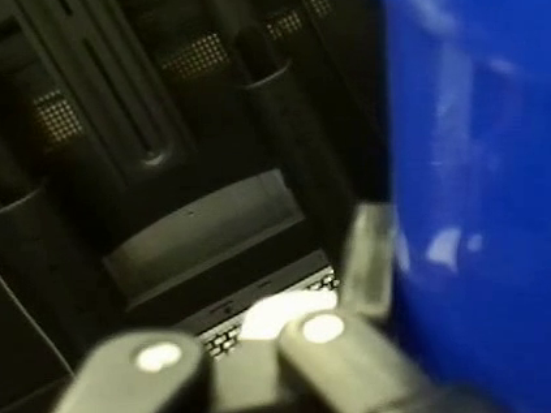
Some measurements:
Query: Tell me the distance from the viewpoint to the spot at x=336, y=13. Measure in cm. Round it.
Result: Depth: 104 cm.
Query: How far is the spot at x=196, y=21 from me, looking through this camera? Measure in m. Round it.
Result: Somewhere near 0.99 m.
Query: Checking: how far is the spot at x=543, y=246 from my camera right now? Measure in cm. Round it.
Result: Depth: 10 cm.
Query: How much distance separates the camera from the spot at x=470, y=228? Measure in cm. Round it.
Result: Maybe 11 cm.
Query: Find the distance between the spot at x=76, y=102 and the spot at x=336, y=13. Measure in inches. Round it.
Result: Roughly 11 in.
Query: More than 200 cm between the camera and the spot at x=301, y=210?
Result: no
